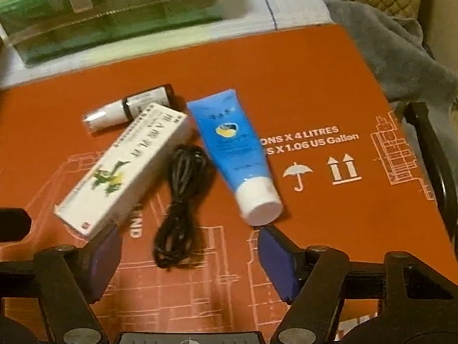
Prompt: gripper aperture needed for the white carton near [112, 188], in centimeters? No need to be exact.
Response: roughly 5 centimeters

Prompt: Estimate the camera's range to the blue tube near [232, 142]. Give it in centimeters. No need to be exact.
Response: roughly 29 centimeters

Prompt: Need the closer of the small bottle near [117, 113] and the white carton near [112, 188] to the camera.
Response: the white carton

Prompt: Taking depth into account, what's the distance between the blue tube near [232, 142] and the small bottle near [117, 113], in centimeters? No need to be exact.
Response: roughly 11 centimeters

